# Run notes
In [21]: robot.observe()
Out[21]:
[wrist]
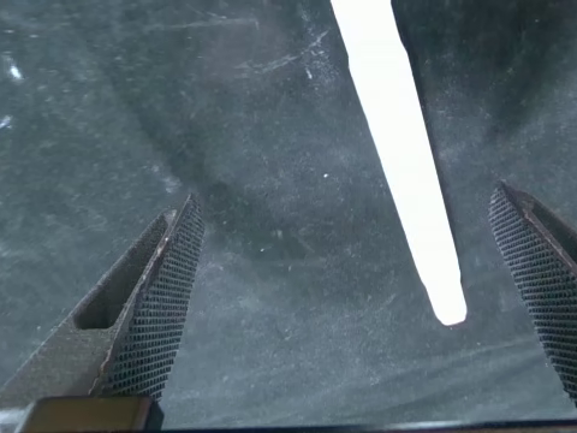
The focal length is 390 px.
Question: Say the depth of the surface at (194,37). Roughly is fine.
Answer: 4 inches

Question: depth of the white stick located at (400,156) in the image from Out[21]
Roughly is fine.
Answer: 5 inches

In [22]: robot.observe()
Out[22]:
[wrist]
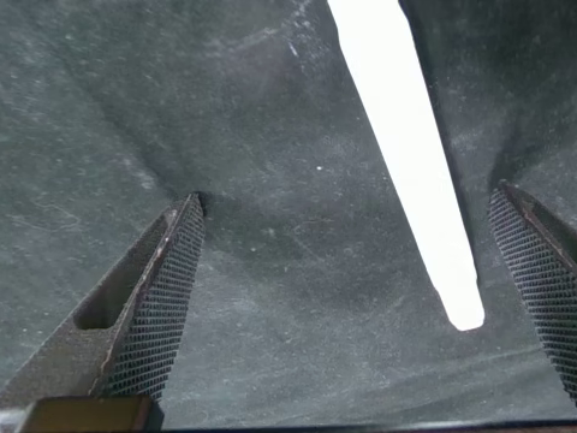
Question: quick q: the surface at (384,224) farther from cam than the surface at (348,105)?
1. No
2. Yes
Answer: 2. Yes

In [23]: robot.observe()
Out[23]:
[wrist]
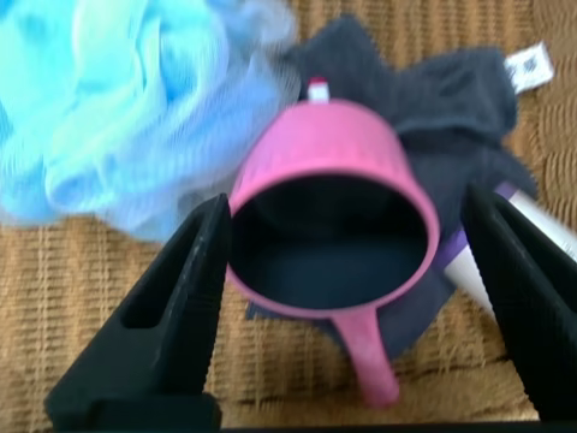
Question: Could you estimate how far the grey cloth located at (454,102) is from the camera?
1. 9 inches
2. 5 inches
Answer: 1. 9 inches

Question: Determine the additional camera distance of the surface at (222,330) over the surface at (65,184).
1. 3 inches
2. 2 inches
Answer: 1. 3 inches

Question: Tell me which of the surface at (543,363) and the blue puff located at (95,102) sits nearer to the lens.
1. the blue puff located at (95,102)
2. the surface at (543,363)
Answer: 2. the surface at (543,363)

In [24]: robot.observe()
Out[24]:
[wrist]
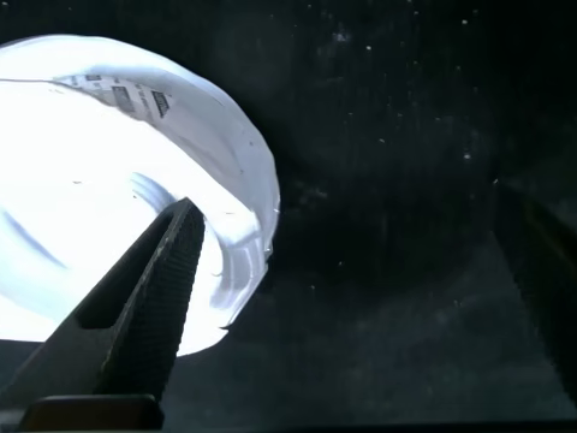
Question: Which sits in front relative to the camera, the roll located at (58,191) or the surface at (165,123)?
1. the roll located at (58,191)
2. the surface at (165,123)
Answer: 2. the surface at (165,123)

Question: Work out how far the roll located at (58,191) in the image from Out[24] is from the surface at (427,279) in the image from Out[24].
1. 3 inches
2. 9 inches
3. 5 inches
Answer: 3. 5 inches

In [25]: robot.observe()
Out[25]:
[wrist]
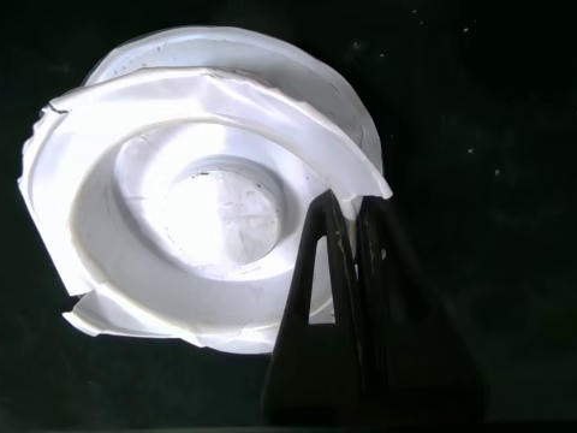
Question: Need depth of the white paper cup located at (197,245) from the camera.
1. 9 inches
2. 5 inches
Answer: 2. 5 inches

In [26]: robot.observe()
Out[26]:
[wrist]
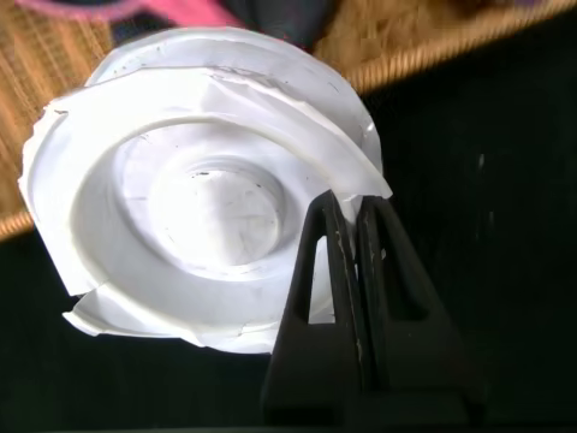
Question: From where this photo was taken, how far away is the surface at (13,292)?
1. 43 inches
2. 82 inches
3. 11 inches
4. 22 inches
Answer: 3. 11 inches

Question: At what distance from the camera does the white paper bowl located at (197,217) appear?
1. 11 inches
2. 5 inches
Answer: 2. 5 inches

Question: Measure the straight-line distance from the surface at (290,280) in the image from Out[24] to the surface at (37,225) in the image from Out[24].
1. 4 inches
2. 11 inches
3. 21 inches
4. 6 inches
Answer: 1. 4 inches

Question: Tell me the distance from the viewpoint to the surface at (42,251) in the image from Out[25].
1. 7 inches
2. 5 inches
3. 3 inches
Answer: 1. 7 inches

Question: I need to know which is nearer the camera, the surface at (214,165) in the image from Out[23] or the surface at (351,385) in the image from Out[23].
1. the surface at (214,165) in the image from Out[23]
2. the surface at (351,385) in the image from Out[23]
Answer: 1. the surface at (214,165) in the image from Out[23]

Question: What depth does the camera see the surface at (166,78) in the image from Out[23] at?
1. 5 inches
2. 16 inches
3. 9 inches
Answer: 1. 5 inches

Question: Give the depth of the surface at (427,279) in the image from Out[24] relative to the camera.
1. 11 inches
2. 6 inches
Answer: 2. 6 inches

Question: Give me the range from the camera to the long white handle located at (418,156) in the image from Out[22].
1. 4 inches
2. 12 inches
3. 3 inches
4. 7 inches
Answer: 1. 4 inches

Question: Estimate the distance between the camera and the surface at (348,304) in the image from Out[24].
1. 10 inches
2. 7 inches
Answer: 2. 7 inches

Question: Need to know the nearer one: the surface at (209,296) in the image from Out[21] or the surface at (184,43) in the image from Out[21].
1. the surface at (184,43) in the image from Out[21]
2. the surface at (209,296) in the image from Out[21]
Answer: 1. the surface at (184,43) in the image from Out[21]

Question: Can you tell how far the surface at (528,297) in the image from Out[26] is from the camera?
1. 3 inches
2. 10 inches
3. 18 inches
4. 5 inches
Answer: 2. 10 inches

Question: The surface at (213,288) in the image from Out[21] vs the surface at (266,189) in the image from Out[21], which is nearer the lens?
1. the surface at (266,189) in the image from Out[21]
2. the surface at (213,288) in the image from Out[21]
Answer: 1. the surface at (266,189) in the image from Out[21]

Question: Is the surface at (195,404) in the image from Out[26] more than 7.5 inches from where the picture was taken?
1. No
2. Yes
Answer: 2. Yes

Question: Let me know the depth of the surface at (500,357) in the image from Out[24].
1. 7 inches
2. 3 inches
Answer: 1. 7 inches

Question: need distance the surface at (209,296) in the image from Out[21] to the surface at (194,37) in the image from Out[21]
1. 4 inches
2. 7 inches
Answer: 1. 4 inches

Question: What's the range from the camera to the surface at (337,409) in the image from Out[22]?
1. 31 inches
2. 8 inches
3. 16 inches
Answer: 2. 8 inches

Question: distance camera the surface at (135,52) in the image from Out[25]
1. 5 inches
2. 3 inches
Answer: 1. 5 inches

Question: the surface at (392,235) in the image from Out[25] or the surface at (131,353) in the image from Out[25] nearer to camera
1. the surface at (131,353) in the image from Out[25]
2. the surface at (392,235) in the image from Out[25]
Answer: 2. the surface at (392,235) in the image from Out[25]

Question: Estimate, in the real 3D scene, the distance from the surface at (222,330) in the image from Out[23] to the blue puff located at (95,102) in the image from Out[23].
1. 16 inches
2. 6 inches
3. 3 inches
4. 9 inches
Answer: 2. 6 inches

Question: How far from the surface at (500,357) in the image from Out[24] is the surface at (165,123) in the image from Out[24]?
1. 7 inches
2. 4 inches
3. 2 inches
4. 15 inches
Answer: 1. 7 inches

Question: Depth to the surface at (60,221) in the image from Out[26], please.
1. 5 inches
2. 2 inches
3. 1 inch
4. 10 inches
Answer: 1. 5 inches

